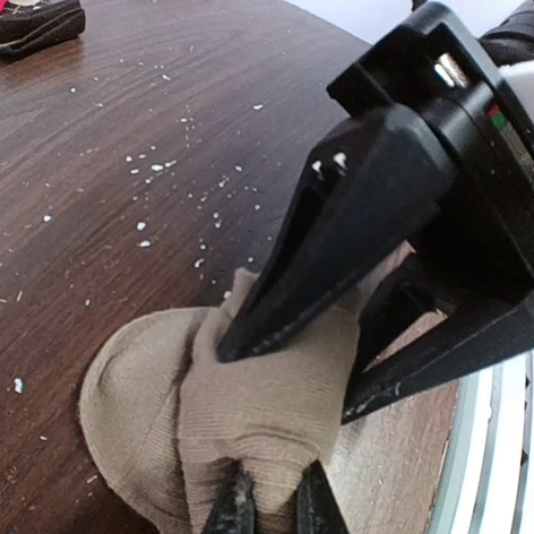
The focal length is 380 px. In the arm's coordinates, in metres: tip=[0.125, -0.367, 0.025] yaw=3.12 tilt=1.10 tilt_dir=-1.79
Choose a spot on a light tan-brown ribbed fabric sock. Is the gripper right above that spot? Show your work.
Light tan-brown ribbed fabric sock: at (160, 420)
Going straight down, the gripper lands at: (275, 477)
Gap right in the image ≈ -0.031 m
Gap up in the image ≈ 0.015 m
Image right, in the arm's axes = (cos(yaw), sin(yaw)) = (cos(3.12), sin(3.12)) = (-1.000, 0.022)
Image up, in the arm's axes = (-sin(yaw), cos(yaw)) = (-0.022, -1.000)
Move = gap right × image right + gap up × image up = -0.031 × (-1.000, 0.022) + 0.015 × (-0.022, -1.000) = (0.031, -0.016) m
Target = tip + move = (0.125, -0.367) + (0.031, -0.016) = (0.156, -0.383) m
Distance to move = √(0.031² + (-0.016)²) = 0.035 m
Lined up (within 0.02 m)? 0.035 ≥ 0.02, so no
